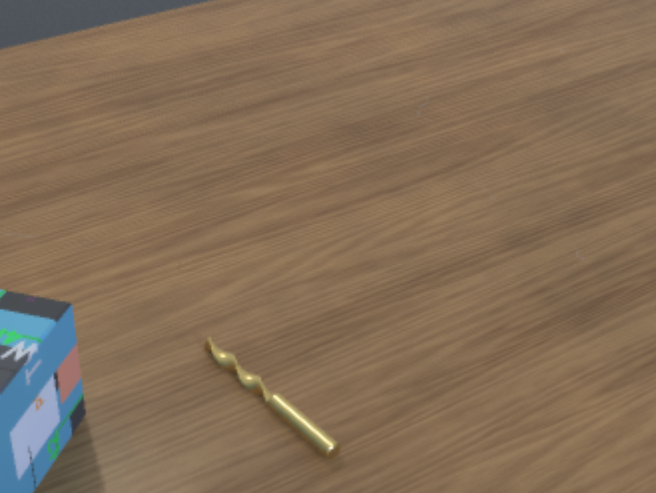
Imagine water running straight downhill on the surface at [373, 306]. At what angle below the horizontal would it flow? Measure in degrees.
0

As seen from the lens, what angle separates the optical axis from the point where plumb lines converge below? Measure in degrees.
57

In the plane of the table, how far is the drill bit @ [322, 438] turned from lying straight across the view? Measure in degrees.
50

